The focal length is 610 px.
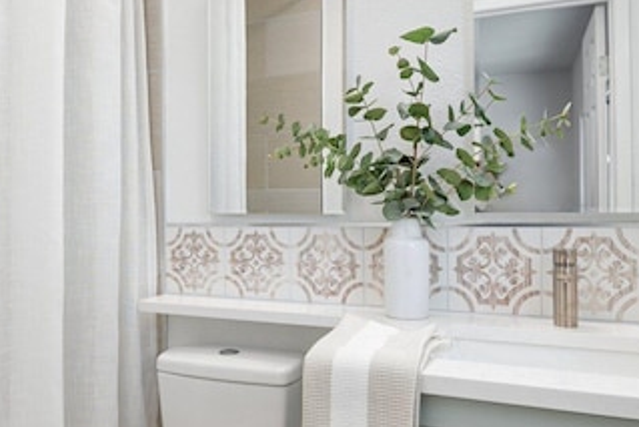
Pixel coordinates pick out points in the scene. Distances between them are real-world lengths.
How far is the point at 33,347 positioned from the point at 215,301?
1.71 feet

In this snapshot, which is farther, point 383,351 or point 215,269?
point 215,269

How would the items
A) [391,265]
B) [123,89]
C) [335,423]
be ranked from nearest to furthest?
1. [335,423]
2. [391,265]
3. [123,89]

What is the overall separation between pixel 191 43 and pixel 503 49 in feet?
2.92

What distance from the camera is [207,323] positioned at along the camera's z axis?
1.77m

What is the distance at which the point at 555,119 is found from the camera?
148 cm

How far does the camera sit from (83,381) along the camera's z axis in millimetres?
1520

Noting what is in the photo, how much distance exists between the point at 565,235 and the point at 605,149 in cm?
21

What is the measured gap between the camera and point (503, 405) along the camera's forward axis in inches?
38.8

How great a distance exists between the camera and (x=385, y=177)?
145 centimetres

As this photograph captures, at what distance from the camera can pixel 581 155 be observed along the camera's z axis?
1.46 m

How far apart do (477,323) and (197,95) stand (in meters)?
1.03

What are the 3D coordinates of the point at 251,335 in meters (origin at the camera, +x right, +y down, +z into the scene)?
(-0.20, 0.34, 1.69)

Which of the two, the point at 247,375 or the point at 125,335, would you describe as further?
the point at 125,335

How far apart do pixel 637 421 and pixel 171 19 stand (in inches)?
61.8

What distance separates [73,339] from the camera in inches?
60.2

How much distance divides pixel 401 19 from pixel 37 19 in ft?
2.95

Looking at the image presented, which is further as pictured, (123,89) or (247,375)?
(123,89)

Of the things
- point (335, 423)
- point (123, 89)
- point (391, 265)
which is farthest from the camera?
point (123, 89)

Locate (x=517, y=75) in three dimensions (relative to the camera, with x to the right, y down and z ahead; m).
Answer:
(0.45, -0.32, 1.49)

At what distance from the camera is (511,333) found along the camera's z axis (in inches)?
51.7

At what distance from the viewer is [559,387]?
3.11ft

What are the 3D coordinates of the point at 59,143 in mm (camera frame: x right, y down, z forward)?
(-609, -164, 1340)
